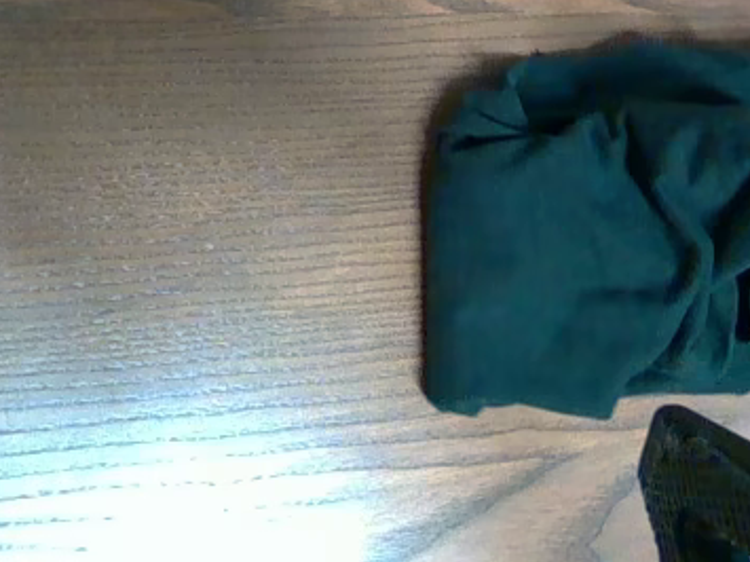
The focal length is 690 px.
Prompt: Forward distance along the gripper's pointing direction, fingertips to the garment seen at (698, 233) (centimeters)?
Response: About 17.3 cm along the axis.

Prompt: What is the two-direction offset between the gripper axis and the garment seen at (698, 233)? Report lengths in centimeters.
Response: Move 16.4 cm to the right and 6.1 cm down.

